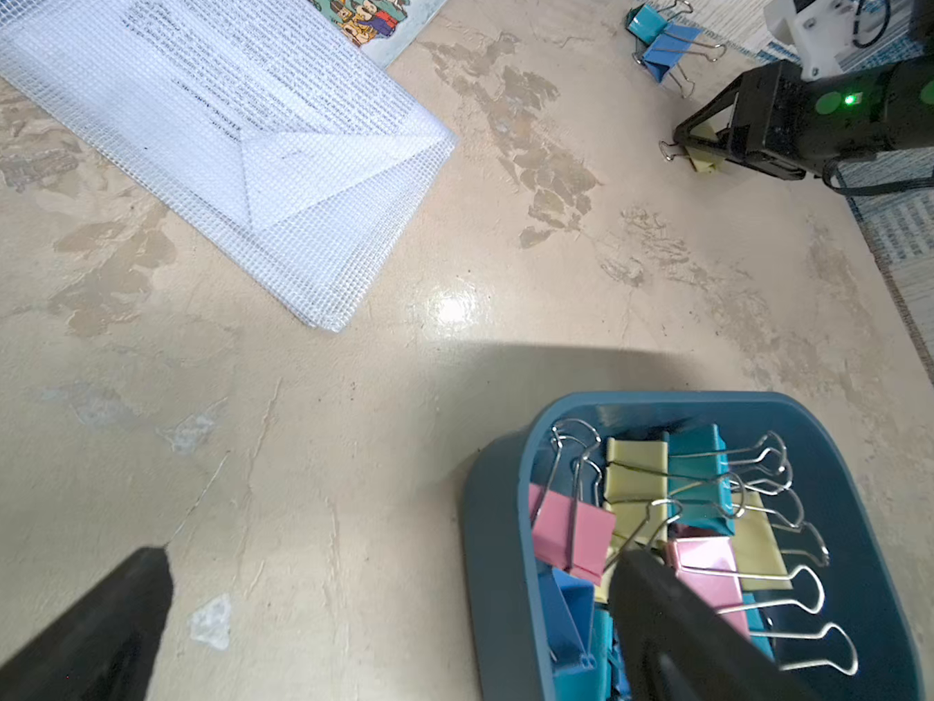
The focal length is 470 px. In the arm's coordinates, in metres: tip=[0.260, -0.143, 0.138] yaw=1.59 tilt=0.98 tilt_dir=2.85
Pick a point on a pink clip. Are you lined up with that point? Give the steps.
Pink clip: at (595, 522)
Spot straight below the gripper: (279, 558)
Gap right in the image ≈ 0.136 m
Gap up in the image ≈ 0.013 m
Image right, in the arm's axes = (cos(yaw), sin(yaw)) = (cos(1.59), sin(1.59)) = (-0.019, 1.000)
Image up, in the arm's axes = (-sin(yaw), cos(yaw)) = (-1.000, -0.019)
Move = gap right * image right + gap up * image up = 0.136 * (-0.019, 1.000) + 0.013 * (-1.000, -0.019) = (-0.016, 0.136) m
Target = tip + move = (0.260, -0.143) + (-0.016, 0.136) = (0.244, -0.007) m
Distance to move = sqrt((-0.016)^2 + 0.136^2) = 0.137 m
Lined up (within 0.02 m)? 0.137 >= 0.02, so no
